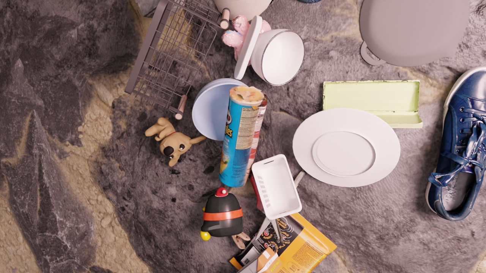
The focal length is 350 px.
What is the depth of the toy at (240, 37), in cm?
75.2
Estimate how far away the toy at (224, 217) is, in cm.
82.9
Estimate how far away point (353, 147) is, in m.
0.69
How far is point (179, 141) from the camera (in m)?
0.80
